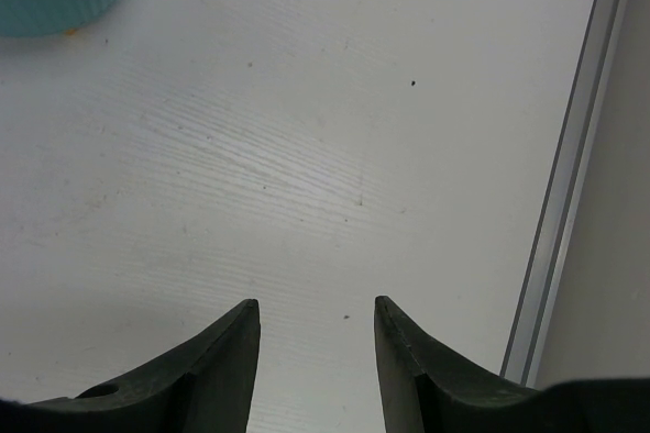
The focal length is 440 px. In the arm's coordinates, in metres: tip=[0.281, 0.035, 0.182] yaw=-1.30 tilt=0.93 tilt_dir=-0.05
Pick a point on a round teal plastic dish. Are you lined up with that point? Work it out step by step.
Round teal plastic dish: at (13, 10)
Going straight down, the gripper lands at: (237, 277)
Error right in the picture ≈ -0.107 m
Error up in the picture ≈ 0.125 m
Picture right, in the arm's axes = (cos(yaw), sin(yaw)) = (cos(-1.30), sin(-1.30)) = (0.267, -0.964)
Picture up, in the arm's axes = (-sin(yaw), cos(yaw)) = (0.964, 0.267)
Move = error right × picture right + error up × picture up = -0.107 × (0.267, -0.964) + 0.125 × (0.964, 0.267) = (0.092, 0.137) m
Goal = tip + move = (0.281, 0.035) + (0.092, 0.137) = (0.373, 0.172) m
Length of the move = √(0.092² + 0.137²) = 0.165 m
Lined up (within 0.02 m)? 0.165 ≥ 0.02, so no
